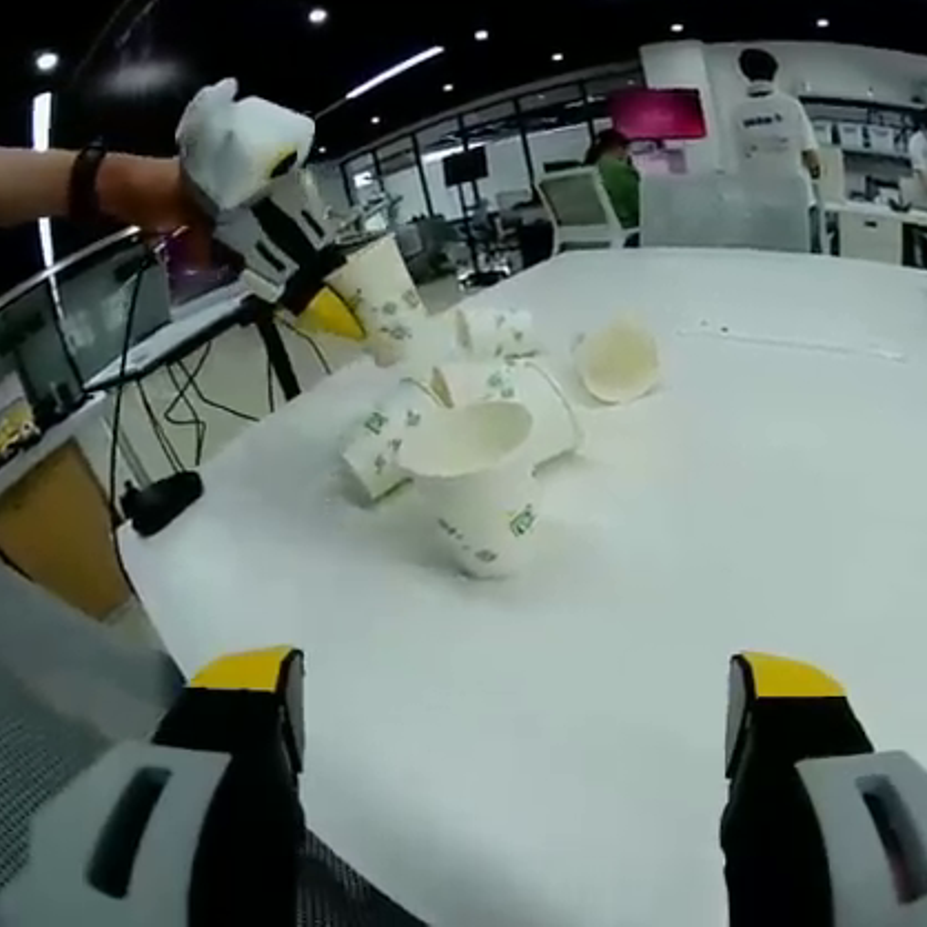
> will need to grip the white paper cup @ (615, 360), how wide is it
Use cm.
About 7.3 centimetres.
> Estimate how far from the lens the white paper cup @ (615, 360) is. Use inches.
About 16.1 inches.
